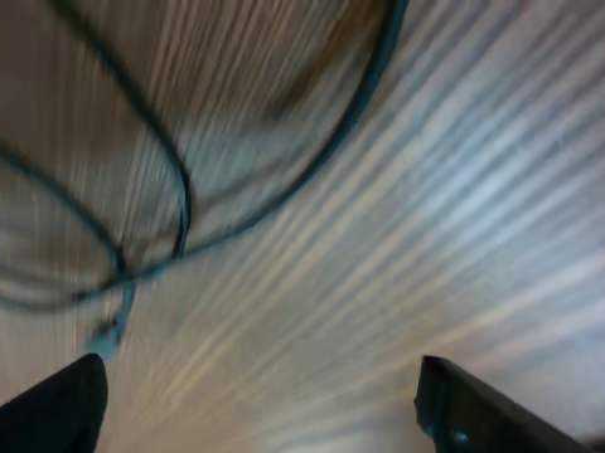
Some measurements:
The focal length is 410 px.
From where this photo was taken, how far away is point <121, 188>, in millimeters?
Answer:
About 139 millimeters from the camera.
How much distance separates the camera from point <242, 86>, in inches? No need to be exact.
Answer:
Roughly 4 inches from the viewpoint.
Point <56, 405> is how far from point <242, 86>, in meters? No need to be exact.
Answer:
The distance is about 0.08 meters.
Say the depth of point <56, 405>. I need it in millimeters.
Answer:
Roughly 68 millimeters from the viewpoint.
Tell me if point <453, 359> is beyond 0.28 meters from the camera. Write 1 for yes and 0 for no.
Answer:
0
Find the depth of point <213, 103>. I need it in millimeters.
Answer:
Close to 112 millimeters.
